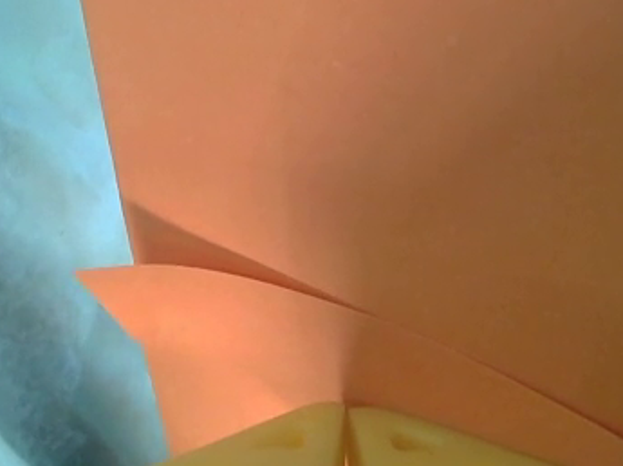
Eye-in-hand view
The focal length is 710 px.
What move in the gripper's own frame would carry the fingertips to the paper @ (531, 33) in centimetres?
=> 1.4 cm to the right, then 5.7 cm up, then 1.1 cm back
